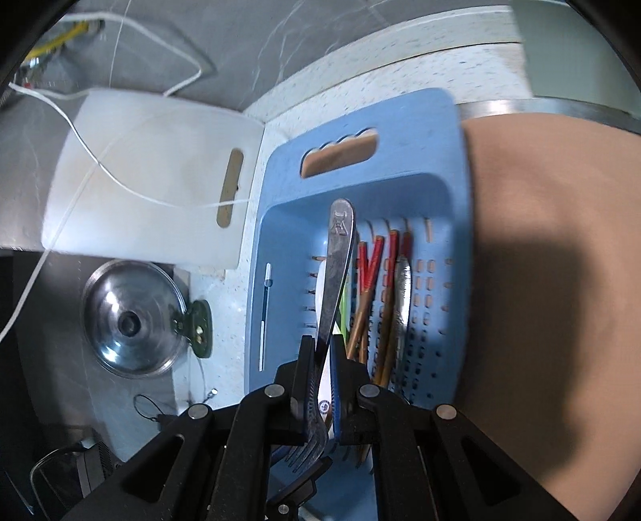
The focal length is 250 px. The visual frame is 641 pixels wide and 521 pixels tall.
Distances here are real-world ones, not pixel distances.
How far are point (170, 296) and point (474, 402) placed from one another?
0.622 metres

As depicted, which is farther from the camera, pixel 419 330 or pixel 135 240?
pixel 135 240

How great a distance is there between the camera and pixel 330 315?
115mm

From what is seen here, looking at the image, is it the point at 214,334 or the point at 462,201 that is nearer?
the point at 462,201

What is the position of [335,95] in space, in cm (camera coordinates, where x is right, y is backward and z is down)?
(1.9, -27.2, -25.0)

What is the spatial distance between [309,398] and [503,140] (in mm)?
202

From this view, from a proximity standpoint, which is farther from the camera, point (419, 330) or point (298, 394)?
point (419, 330)

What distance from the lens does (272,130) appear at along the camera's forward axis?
370 mm

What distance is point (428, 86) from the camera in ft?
0.597

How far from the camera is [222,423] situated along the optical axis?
6.6 centimetres

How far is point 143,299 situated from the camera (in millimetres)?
470

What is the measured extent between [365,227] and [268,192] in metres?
0.093

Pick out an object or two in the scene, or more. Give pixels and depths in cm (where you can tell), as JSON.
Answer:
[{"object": "grey marbled wall", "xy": [248, 44]}, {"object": "white cable", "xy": [100, 168]}, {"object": "metal pot lid", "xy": [132, 317], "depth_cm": 43.9}, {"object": "white cutting board", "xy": [152, 176], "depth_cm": 28.6}, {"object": "metal spoon", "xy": [403, 305], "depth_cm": 18.9}]

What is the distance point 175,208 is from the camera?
12.51 inches

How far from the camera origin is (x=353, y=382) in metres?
0.084

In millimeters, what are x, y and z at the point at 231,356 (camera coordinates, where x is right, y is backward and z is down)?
(-158, -402, 136)

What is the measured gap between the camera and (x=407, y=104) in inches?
4.74

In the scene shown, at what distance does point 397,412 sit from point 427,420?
12 millimetres
